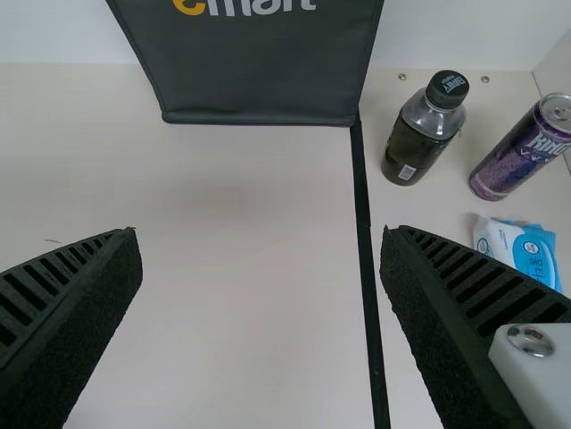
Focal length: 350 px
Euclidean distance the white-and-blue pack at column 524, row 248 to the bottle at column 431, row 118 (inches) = 7.8
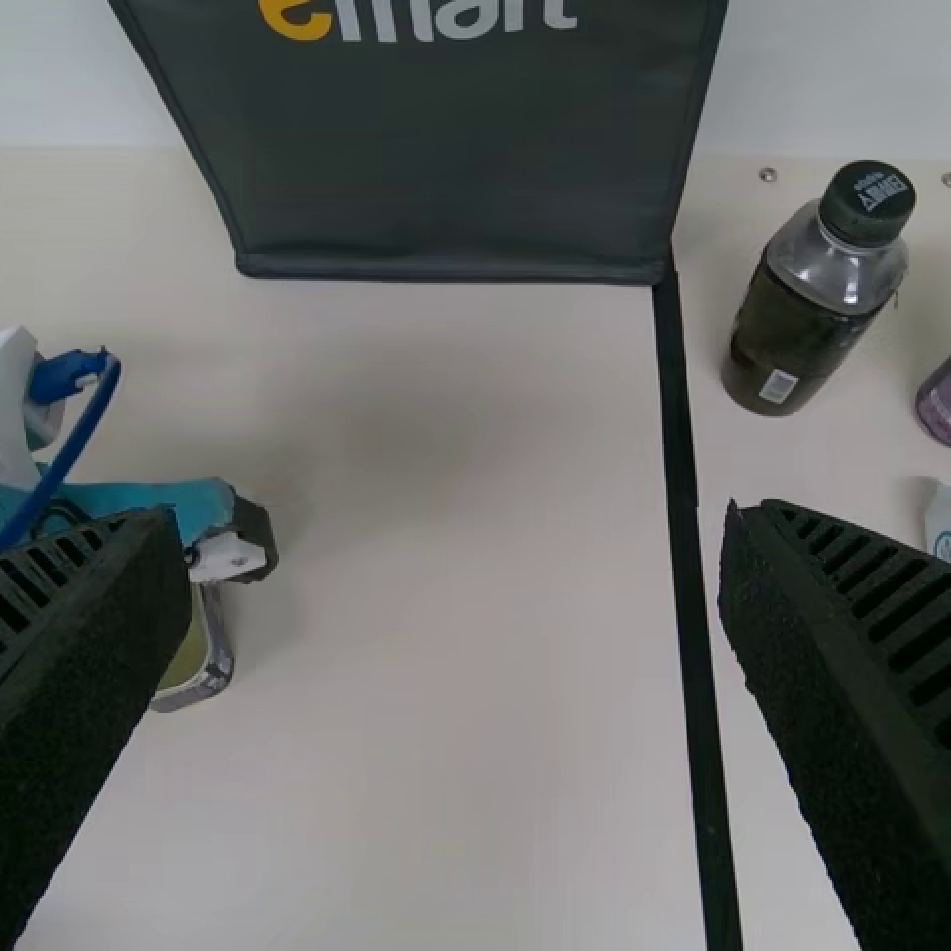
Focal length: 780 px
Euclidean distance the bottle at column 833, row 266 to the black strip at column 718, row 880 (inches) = 12.5
